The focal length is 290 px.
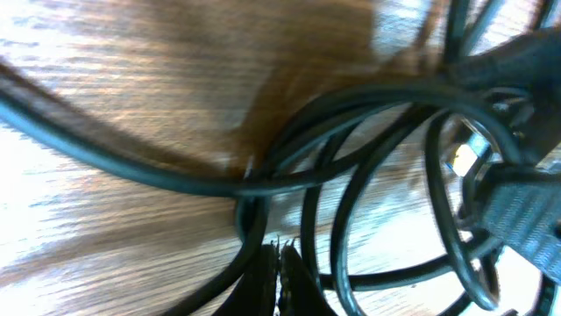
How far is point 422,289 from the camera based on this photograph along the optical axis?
0.196 meters

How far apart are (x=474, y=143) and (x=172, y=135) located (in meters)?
0.129

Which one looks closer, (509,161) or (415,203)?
(509,161)

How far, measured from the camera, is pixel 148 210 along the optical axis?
0.268 feet

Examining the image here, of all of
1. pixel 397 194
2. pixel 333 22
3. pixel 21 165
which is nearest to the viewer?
pixel 21 165

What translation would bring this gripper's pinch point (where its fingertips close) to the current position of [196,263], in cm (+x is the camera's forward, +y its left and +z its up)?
(0.3, 2.8, -0.3)

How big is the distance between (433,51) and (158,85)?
9.8cm

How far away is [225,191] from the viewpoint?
0.085 meters

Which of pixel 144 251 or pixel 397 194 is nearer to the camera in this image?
pixel 144 251

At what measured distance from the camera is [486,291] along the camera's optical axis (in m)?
0.108

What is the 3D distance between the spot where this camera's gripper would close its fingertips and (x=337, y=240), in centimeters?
2.5

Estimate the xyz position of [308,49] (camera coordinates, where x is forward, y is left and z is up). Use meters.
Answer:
(0.083, -0.008, 0.032)

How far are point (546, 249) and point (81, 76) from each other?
4.82 inches

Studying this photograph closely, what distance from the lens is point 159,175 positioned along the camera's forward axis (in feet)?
0.250

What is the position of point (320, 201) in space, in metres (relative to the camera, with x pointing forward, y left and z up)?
(0.111, -0.015, -0.017)

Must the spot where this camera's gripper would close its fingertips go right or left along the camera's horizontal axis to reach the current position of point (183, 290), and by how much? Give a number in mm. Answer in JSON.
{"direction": "left", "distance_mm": 34}

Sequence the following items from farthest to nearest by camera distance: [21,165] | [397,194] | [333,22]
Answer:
[397,194] → [333,22] → [21,165]

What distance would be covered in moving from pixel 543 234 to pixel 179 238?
0.339 ft

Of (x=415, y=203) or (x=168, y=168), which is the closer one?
(x=168, y=168)

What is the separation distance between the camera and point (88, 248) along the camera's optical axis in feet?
0.257

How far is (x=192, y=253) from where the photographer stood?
9.5cm

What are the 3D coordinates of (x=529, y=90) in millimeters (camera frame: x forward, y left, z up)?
(80, -71, 19)

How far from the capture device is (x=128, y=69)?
65 millimetres

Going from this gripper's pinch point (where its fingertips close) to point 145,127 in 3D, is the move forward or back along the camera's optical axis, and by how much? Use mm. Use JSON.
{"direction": "back", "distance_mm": 24}

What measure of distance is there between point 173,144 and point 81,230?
0.033m

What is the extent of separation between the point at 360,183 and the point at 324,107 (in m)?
0.033

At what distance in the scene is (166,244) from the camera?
89mm
